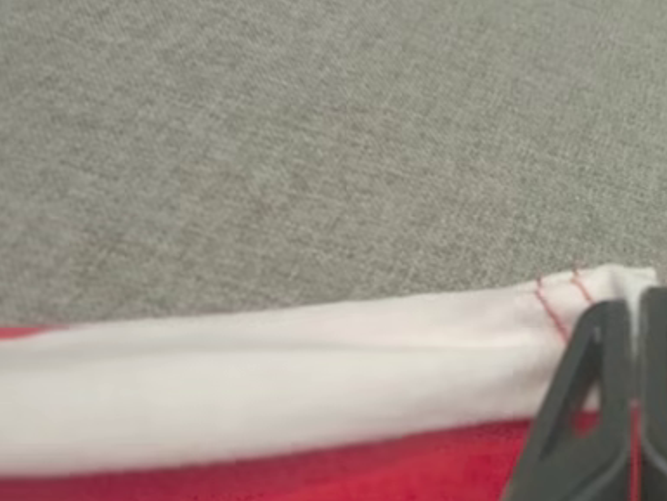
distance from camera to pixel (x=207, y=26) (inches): 6.3
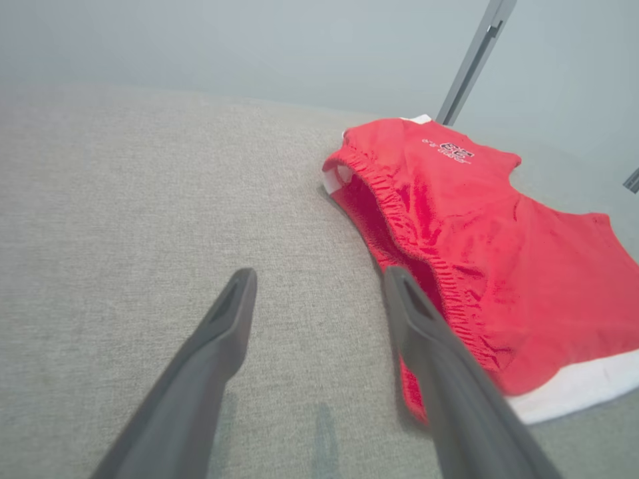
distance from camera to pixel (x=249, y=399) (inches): 5.8
